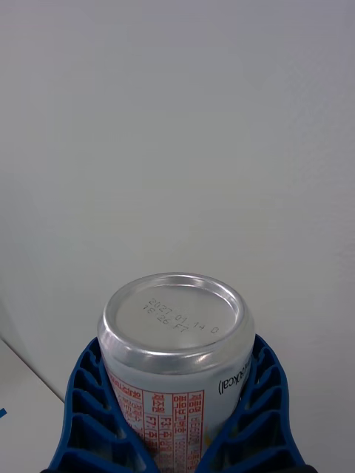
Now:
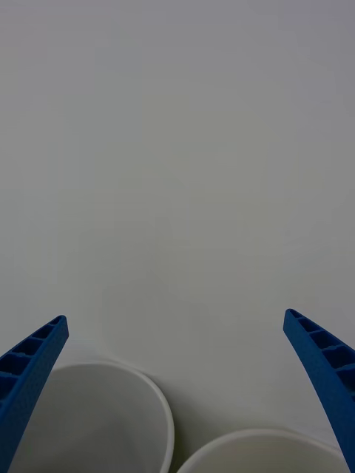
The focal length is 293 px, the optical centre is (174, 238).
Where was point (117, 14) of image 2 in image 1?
out of view
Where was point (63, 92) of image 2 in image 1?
[164, 51]
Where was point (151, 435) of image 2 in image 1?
out of view
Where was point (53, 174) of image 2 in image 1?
[145, 177]
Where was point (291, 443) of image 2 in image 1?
out of view
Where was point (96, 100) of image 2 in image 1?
[220, 61]
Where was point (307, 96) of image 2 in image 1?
out of view
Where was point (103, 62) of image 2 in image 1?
out of view
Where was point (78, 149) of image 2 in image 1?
[185, 142]
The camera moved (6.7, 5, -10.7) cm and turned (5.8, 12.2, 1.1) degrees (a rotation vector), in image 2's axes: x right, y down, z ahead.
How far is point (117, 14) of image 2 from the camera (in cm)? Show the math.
Same point in image 1: out of view, so can't triangulate
Depth by eye ≈ 26.5 cm
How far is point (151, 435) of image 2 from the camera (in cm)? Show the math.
Same point in image 1: out of view, so can't triangulate
Depth by eye ≈ 31.8 cm
